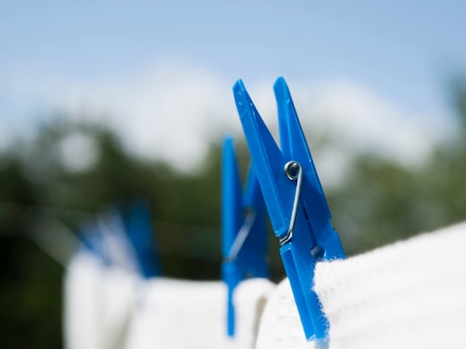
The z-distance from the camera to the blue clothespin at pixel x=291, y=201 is 10.5 inches.
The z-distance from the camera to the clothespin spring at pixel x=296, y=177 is 10.6 inches.
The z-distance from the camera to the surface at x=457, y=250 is 8.0 inches.
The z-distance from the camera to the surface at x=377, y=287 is 9.0 inches.
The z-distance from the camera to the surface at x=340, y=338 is 9.6 inches.
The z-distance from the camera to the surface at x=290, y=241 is 10.3 inches.
